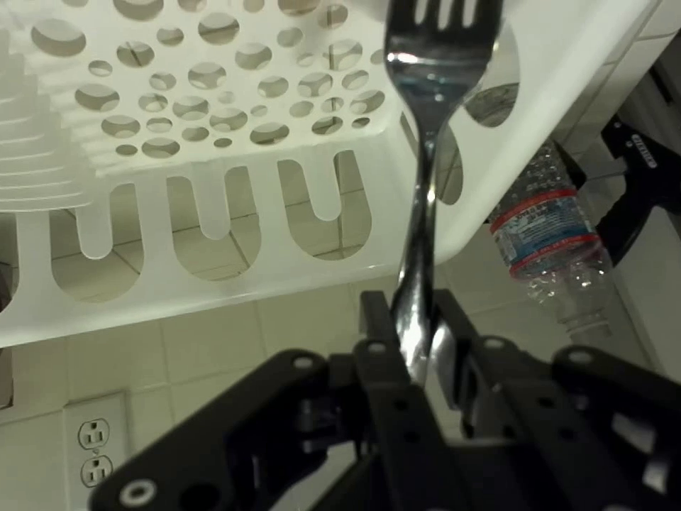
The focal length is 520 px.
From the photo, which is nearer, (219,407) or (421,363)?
(219,407)

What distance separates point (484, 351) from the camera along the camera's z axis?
0.410 ft

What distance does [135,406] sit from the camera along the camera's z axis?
579mm

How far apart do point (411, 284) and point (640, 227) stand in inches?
18.88

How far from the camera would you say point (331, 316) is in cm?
62.3

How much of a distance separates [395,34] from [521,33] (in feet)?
0.293

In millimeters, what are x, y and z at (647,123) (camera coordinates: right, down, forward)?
(1167, -502, 2045)

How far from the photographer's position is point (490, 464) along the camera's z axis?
9.1 cm

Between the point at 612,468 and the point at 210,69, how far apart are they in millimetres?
293

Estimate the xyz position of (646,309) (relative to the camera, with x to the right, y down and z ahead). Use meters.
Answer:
(0.358, 0.063, 0.626)

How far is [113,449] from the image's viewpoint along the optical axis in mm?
562

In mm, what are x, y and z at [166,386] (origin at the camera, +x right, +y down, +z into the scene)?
(-200, 151, 589)

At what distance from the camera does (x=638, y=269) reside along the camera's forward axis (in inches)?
25.25

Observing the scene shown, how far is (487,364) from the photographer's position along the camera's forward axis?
0.119m

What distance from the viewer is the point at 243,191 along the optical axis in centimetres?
43.0

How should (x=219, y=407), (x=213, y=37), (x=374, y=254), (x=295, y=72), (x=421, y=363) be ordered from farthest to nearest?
(x=374, y=254) → (x=295, y=72) → (x=213, y=37) → (x=421, y=363) → (x=219, y=407)

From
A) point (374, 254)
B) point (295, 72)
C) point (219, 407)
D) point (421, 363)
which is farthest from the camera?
point (374, 254)

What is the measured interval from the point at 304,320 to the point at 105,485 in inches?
21.30

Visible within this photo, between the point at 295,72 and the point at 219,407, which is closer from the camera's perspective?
the point at 219,407

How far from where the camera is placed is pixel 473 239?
0.653 meters

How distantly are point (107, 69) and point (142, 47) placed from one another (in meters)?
0.026

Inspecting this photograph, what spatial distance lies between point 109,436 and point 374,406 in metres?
0.565

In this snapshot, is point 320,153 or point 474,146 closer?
point 474,146
